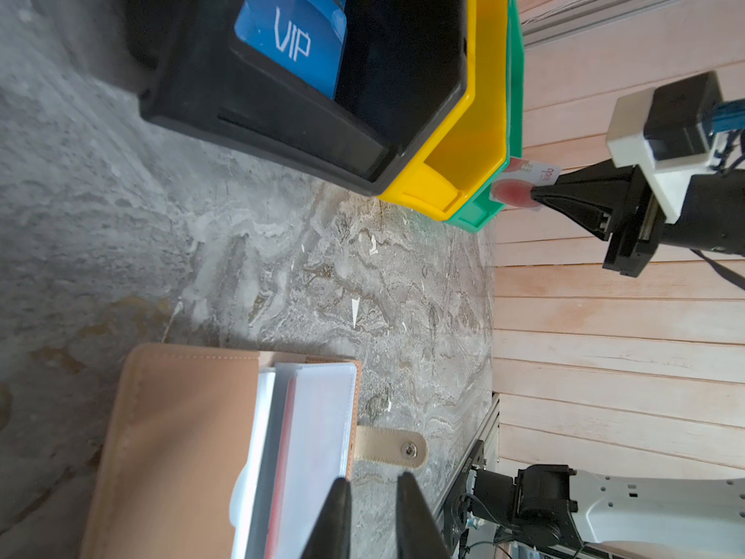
> Moving the tan card holder at x=177, y=460 which way, left or right, would make it more off-centre in the picture?
A. left
B. right
A. left
> If the wrist rolled 180 degrees so the camera is upside down, would the red card at x=279, y=485 show up to the right or left of the red circle at x=518, y=183?
A. right
B. left
A. right
> If the image were displayed upside down on a monitor, which of the red card at x=279, y=485 or the red circle at x=518, y=183 would a viewer see further up the screen?
A. the red circle
B. the red card
B. the red card
> Applying a synthetic depth-of-field filter focused right near the lens, which would lose more detail, the red circle at x=518, y=183 or the red card at x=279, y=485?
A. the red card
B. the red circle
B. the red circle
> To pan the camera from the red circle at x=518, y=183 toward the blue VIP card at x=292, y=41, which way should it turn, left or right?
A. left
B. right
A. left
> Which direction, left or right, would you tug the tan card holder at x=177, y=460 to get it nearer the middle of the image?
A. right
B. left
A. right
